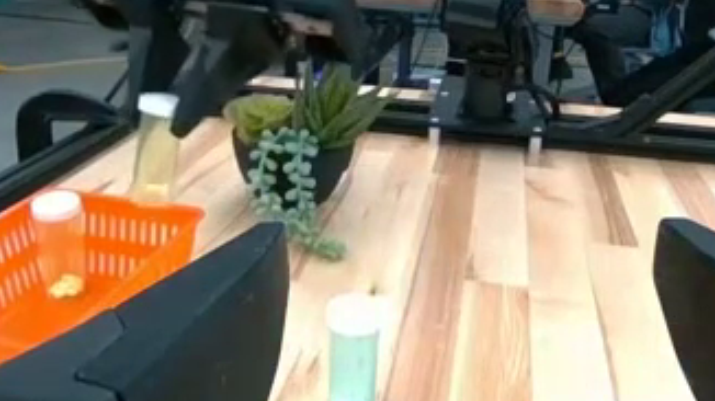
Query: Which side of the gripper, left or right, faces away from the white cap @ (55, 207) in the camera image?
a. left b. right
Result: b
Query: Someone who gets it right says the white cap @ (55, 207) is on which side of the gripper in the camera view, right or left?
a. left b. right
Result: a
